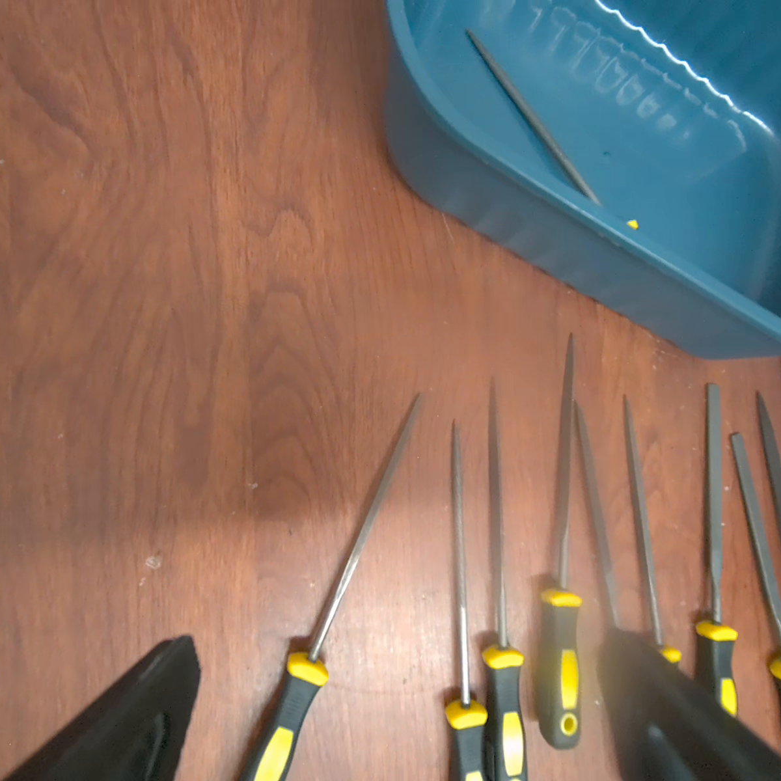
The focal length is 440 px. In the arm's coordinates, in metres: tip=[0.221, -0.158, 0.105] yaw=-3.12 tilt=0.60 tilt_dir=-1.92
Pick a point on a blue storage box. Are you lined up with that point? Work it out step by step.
Blue storage box: at (752, 125)
Spot straight below the gripper: (352, 545)
Gap right in the image ≈ 0.220 m
Gap up in the image ≈ 0.202 m
Image right, in the arm's axes = (cos(yaw), sin(yaw)) = (cos(-3.12), sin(-3.12)) = (-1.000, -0.022)
Image up, in the arm's axes = (-sin(yaw), cos(yaw)) = (0.022, -1.000)
Move = gap right × image right + gap up × image up = 0.220 × (-1.000, -0.022) + 0.202 × (0.022, -1.000) = (-0.216, -0.207) m
New position = tip + move = (0.221, -0.158) + (-0.216, -0.207) = (0.005, -0.365) m
Distance to move = √((-0.216)² + (-0.207)²) = 0.299 m
Lined up (within 0.02 m)? 0.299 ≥ 0.02, so no
